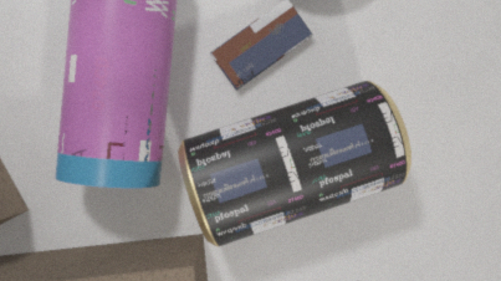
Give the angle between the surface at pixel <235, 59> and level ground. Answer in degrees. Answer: around 0 deg
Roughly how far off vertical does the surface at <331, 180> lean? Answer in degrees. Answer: around 67 deg
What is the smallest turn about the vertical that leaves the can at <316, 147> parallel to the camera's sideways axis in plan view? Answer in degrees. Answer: around 18 deg
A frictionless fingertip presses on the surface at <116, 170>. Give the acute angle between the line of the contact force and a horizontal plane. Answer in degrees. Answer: around 70 deg
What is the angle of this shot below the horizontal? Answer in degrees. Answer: around 87 deg
